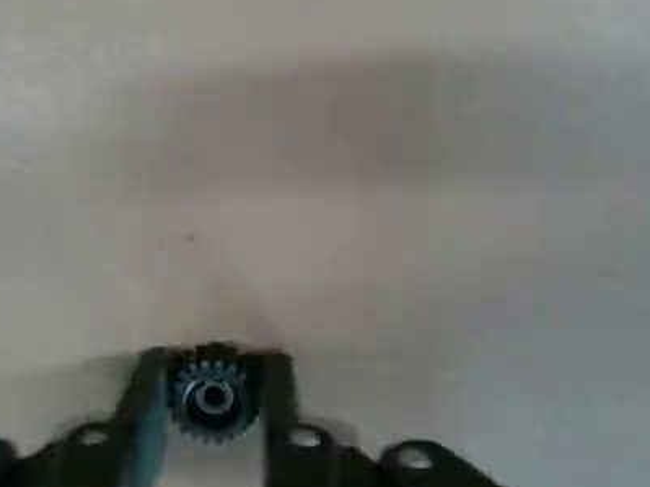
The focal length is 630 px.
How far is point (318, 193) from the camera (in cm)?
15.2
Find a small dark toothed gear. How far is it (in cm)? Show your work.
Position in the image: (210, 388)
Edge pixels: (213, 344), (213, 443)
Span in the image = 443 − 344 = 99 px
Physical span ≈ 2.3 cm
Distance from the camera = focal length × physical span ÷ span in the image = 630 × 2.3 ÷ 99 = 14.6 cm
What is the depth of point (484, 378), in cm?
15.6
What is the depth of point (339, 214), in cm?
15.2
